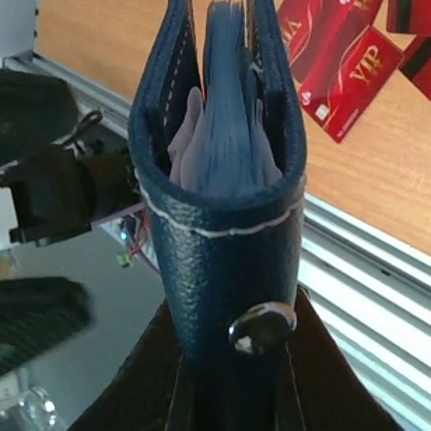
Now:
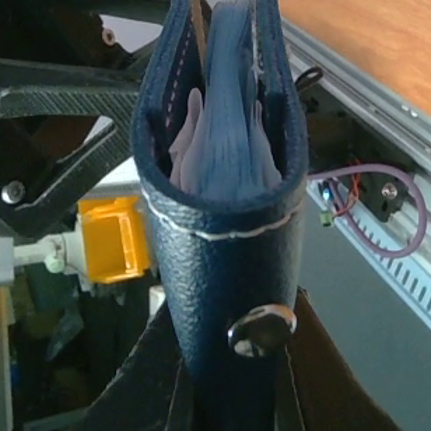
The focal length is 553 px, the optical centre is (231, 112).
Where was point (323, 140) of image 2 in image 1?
[110, 180]
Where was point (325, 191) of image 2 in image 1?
[122, 230]
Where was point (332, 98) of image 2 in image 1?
[116, 137]
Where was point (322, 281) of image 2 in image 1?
[140, 321]
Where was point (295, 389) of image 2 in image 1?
on the gripper
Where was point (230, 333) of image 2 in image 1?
on the gripper
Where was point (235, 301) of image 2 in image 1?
on the gripper
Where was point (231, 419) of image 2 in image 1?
on the gripper
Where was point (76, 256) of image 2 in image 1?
out of view
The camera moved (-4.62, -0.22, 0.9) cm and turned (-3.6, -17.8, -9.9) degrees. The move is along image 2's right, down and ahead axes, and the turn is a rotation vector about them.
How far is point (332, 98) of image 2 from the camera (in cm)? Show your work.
Match in image 1: (116, 137)
Lens distortion: small
Corrected for the turn = (116, 137) rotated by (3.6, 17.8, 9.9) degrees = (289, 97)
Parallax in x = 289 - 332 = -43 px
Pixels from centre = 289 - 231 = 58 px
Depth = (focal length * move right - pixels from centre * move ahead) / parallax = (553 * (-4.62) - 58 * 0.9) / (-43) = (-2554.86 - 52.2) / (-43) = -2607.06 / (-43) = 60.6 cm
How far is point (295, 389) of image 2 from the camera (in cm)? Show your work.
Match in image 1: it moves with the camera, so can't triangulate
Depth ≈ 6.0 cm
